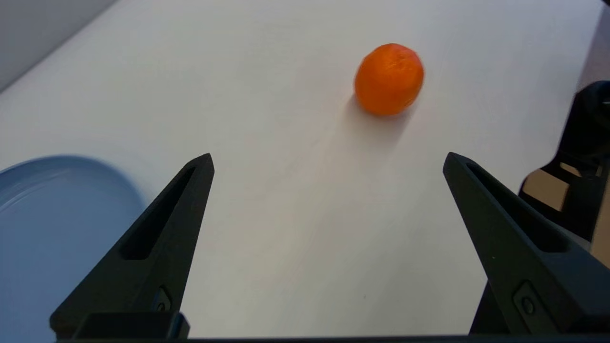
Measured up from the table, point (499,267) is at 22 centimeters.
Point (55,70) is 0 centimeters above the table.
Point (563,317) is 24 centimeters above the table.
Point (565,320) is 25 centimeters above the table.
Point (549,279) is 24 centimeters above the table.
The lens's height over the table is 31 centimeters.
